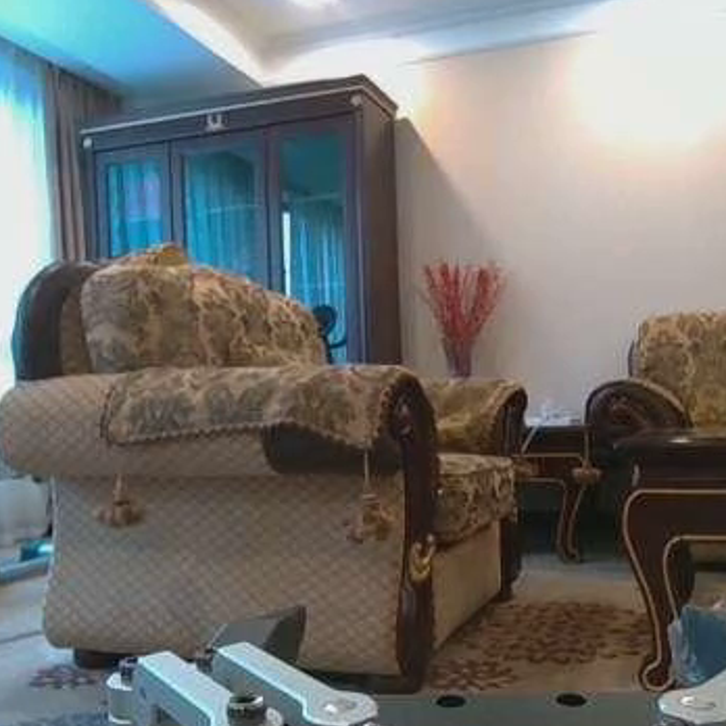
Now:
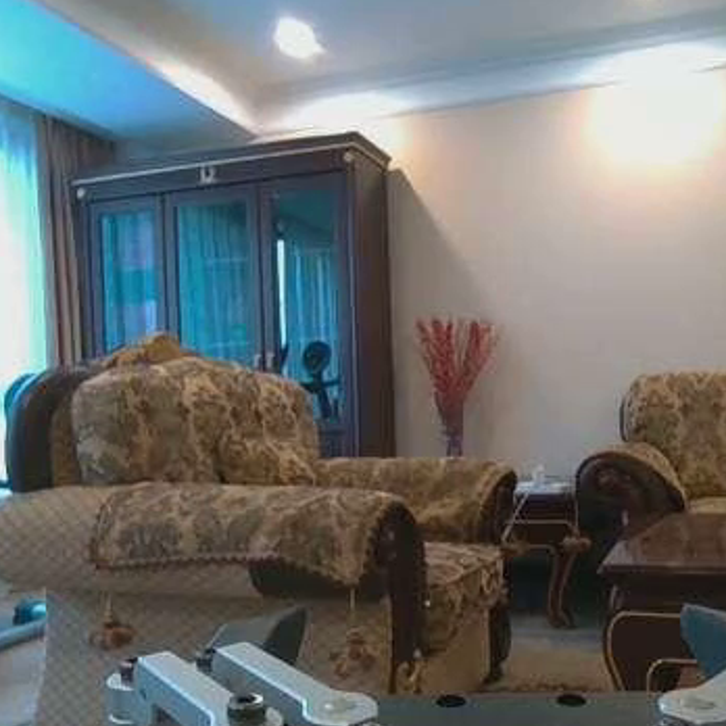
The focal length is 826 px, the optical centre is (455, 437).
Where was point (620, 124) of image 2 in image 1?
[629, 68]
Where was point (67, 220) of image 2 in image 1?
[74, 170]
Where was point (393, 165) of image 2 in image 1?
[400, 114]
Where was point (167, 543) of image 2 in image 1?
[179, 416]
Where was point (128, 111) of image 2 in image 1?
[135, 59]
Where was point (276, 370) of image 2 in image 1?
hidden
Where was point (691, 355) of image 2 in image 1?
[700, 299]
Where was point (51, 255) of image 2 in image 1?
[57, 205]
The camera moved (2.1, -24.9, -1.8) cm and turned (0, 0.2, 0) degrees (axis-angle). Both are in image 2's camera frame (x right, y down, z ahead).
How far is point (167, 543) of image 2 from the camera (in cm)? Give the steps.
Match in image 1: (179, 416)
Lens distortion: small
Corrected for the turn = (179, 416) rotated by (0, -0.2, 0) degrees = (176, 416)
Shift in y = 416 - 543 = -127 px
Pixels from centre = 416 - 437 = -21 px
Depth = (focal length · move down - pixels from centre · move ahead) / shift = (826 · (-24.9) - (-21) · (-1.8)) / (-127) = (-20567.4 - 37.8) / (-127) = -20605.2 / (-127) = 162.2 cm
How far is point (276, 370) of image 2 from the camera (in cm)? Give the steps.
Match in image 1: hidden, so can't triangulate
Depth ≈ 374.6 cm
